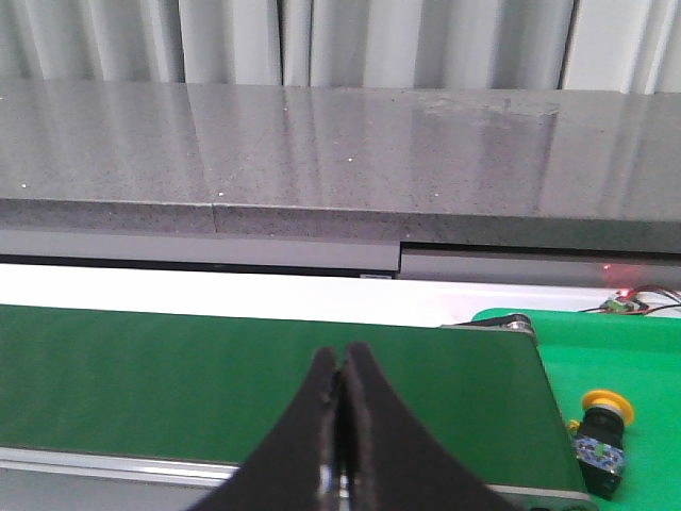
1. Distance of the button at column 601, row 439 from camera < 24 centimetres?
A: Yes B: No
B
2. From the camera, how far is pixel column 250, row 356?
A: 42.4 centimetres B: 68.7 centimetres
A
3. For this image, determine the depth of pixel column 72, row 194.
A: 114.7 centimetres B: 207.9 centimetres C: 63.3 centimetres
C
4. Assess if pixel column 173, row 346 is at a larger distance from the camera than pixel column 149, row 163.
A: Yes B: No
B
